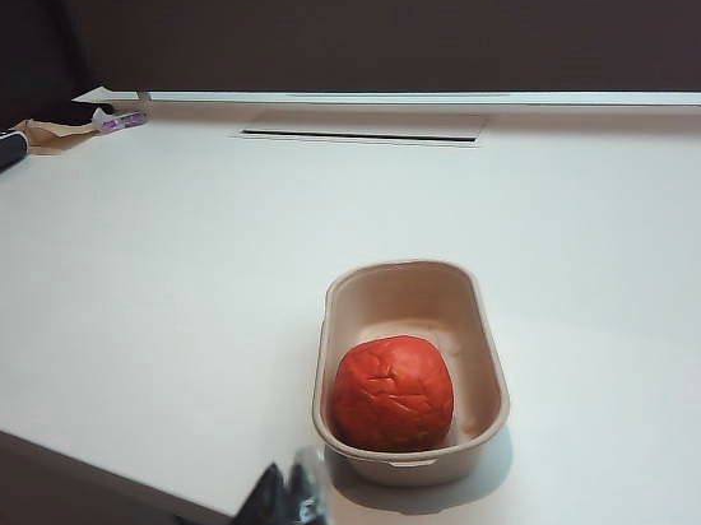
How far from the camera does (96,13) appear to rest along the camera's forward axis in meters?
1.040

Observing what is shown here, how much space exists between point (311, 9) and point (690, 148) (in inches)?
21.78

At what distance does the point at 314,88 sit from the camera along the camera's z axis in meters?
0.963

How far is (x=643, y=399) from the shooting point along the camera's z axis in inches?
15.02

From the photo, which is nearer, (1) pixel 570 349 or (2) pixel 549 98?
(1) pixel 570 349

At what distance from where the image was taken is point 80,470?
0.402 metres

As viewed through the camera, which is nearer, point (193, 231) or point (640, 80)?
point (193, 231)

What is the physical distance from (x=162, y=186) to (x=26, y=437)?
42.1 centimetres

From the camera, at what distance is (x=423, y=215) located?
617 mm

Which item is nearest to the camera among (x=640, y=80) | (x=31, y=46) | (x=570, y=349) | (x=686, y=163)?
(x=570, y=349)

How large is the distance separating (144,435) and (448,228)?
1.113 ft

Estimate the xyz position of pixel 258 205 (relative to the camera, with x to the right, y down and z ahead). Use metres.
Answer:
(-0.111, -0.068, 0.690)

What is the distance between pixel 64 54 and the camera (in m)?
1.131

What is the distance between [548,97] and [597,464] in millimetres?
612

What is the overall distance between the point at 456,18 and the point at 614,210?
0.380 metres

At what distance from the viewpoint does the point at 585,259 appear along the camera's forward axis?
1.694ft

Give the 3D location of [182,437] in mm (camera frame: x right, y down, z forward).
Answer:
(-116, 121, 403)

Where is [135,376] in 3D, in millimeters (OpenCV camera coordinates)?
(-171, 90, 462)

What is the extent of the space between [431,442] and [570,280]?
0.229m

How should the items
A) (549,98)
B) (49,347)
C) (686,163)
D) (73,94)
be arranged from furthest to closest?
(73,94) → (549,98) → (686,163) → (49,347)

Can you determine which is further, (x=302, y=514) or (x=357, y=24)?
(x=357, y=24)

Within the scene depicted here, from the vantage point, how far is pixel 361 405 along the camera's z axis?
0.329 meters

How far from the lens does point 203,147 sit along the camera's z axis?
2.896 ft
